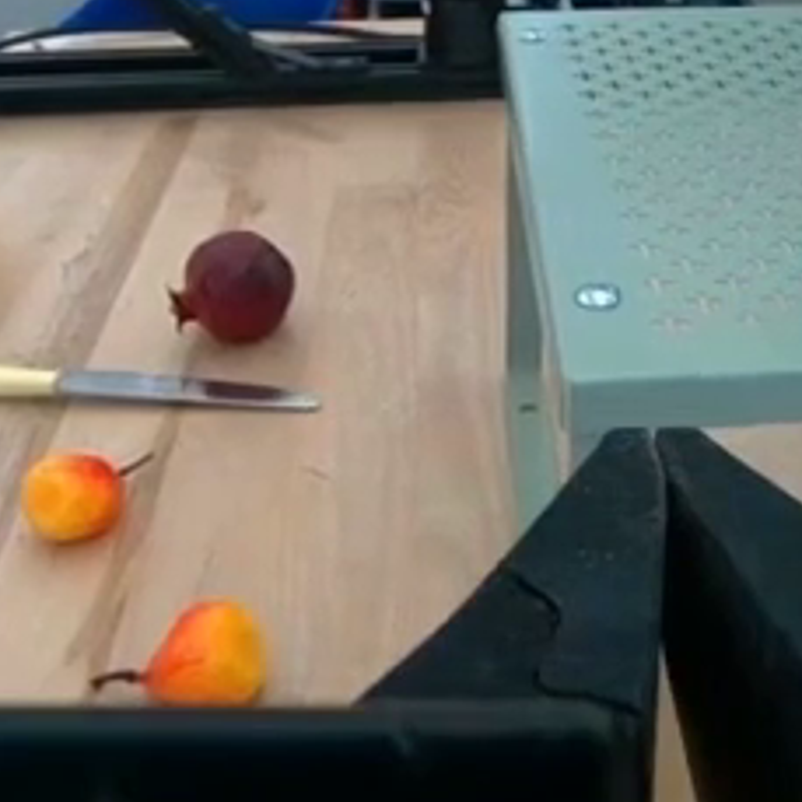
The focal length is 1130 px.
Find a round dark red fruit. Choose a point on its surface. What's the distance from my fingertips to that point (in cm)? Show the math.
Where the fingertips would meet: at (645, 469), depth ≈ 10.9 cm
Round dark red fruit: at (239, 278), depth ≈ 47.7 cm
Forward = object depth - fingertip depth = 47.7 - 10.9 = 36.8 cm
Right of the fingertips ≈ -13.6 cm
Down from the fingertips ≈ -1.8 cm
Total distance = √(forward² + right² + down²) = √(36.8² + (-13.6)² + (-1.8)²) = 39.3 cm
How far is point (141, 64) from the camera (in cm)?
76.2
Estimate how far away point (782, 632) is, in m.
0.065
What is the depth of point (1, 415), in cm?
44.9
